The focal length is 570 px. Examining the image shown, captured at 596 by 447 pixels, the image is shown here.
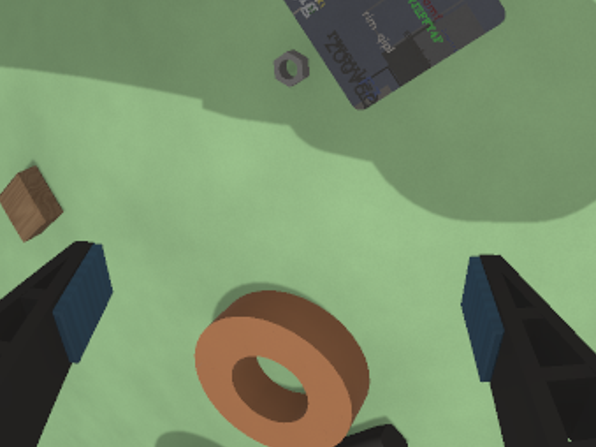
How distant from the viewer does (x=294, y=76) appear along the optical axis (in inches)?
6.89

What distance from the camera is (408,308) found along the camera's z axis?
191 millimetres

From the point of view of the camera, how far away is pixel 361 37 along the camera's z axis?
160mm

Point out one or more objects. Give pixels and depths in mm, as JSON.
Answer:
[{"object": "block", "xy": [30, 203], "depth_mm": 240}, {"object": "nut", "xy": [283, 73], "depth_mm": 173}]

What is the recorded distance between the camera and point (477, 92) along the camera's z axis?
0.500 ft

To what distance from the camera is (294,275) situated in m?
0.206

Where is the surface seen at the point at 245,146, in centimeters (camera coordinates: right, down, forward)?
(-1.8, -2.6, 19.4)

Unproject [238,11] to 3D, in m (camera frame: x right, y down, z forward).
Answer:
(-0.020, -0.067, 0.174)

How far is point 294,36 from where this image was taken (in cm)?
17.0

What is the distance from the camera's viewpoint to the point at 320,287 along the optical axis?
0.204m

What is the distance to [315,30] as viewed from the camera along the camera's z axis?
165 millimetres
